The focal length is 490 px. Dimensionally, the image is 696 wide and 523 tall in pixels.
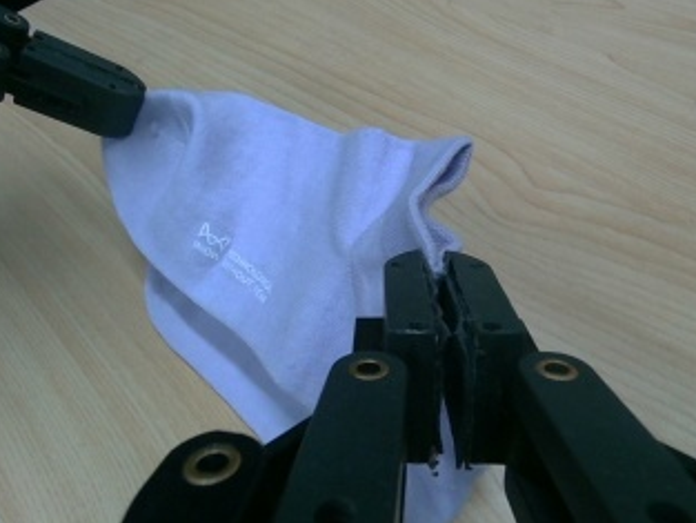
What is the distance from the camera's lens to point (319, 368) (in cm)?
14.7

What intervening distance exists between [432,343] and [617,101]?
23.4 cm

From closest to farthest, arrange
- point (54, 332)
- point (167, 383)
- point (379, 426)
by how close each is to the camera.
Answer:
point (379, 426)
point (167, 383)
point (54, 332)

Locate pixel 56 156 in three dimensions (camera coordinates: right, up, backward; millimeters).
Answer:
(-176, 64, -308)

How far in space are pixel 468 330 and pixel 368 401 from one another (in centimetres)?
2.5

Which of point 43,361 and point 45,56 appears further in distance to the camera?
point 43,361

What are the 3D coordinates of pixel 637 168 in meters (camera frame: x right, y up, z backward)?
(0.138, 0.045, -0.219)

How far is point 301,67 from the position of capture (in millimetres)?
313

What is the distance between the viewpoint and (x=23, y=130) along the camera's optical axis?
331mm

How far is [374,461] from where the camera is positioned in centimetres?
5.4

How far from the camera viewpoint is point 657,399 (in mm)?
161

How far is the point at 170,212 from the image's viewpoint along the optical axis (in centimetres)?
19.4

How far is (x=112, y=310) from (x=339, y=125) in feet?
0.491

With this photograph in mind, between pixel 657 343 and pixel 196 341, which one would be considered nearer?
pixel 657 343

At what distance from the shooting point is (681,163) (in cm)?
21.5

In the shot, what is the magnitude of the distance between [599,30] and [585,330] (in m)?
0.205

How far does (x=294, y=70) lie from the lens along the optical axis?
31.4cm

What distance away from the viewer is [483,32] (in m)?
0.300

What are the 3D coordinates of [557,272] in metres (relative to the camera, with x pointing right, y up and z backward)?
(0.088, -0.005, -0.197)

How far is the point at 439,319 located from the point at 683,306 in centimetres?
14.5

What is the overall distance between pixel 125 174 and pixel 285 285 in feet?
0.287

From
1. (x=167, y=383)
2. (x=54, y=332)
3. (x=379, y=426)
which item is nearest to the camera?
(x=379, y=426)

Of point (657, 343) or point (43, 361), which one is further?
point (43, 361)
